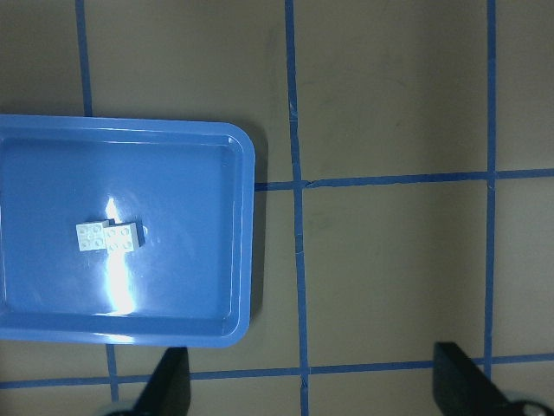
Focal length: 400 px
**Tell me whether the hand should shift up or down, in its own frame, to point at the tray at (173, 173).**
up

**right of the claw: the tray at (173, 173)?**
no

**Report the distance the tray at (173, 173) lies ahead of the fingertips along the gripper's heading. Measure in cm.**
33.7 cm

